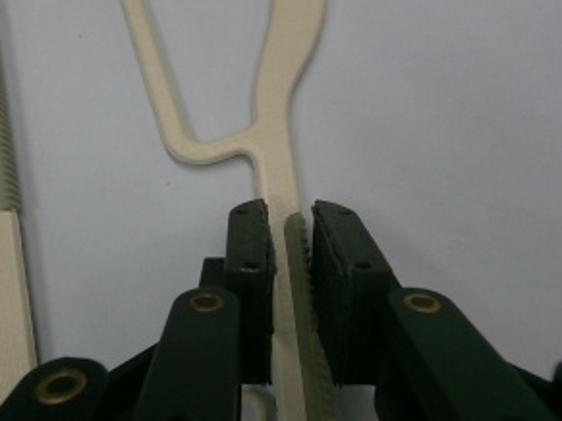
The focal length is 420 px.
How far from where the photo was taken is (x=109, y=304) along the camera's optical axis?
8.8 centimetres

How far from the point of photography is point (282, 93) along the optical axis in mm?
105

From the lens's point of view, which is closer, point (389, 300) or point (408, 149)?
point (389, 300)

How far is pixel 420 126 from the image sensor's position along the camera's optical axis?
0.104 m

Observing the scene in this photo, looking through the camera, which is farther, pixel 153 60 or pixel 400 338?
pixel 153 60

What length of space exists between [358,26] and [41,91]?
0.302 ft

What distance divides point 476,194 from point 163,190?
0.072m

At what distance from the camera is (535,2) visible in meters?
0.128

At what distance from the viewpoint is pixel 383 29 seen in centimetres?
12.2

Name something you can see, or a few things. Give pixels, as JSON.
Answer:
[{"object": "cream plastic hanger", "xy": [271, 124]}]

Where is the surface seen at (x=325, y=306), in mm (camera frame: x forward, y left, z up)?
(83, -9, -19)

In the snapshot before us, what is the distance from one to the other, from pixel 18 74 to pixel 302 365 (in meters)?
0.112

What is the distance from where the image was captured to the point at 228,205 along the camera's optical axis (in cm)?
9.6

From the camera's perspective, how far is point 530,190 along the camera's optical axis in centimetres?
9.9

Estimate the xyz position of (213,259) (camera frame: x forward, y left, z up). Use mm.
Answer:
(84, 14, -10)

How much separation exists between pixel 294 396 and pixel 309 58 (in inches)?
3.34

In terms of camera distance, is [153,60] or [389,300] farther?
[153,60]

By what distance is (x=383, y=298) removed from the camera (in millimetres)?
71
